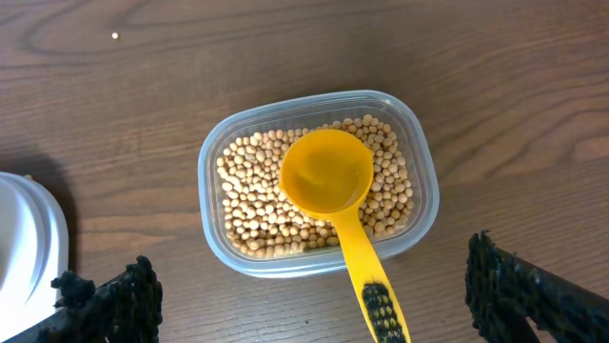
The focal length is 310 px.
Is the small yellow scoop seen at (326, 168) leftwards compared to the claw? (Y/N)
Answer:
N
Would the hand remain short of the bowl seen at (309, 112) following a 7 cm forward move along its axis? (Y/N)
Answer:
Y
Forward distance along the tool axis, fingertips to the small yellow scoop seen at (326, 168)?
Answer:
143 mm
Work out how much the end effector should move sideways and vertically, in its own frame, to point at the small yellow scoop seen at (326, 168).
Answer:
right 18 mm / down 25 mm
